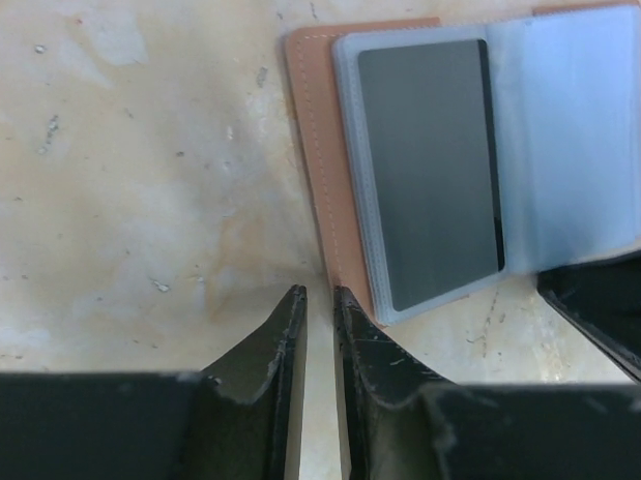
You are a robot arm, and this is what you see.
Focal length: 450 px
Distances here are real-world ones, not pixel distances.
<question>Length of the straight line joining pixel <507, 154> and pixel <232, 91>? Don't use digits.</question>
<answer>Ten centimetres</answer>
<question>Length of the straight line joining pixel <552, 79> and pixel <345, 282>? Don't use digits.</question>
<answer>Eleven centimetres</answer>
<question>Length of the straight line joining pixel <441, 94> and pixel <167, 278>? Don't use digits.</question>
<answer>Eleven centimetres</answer>
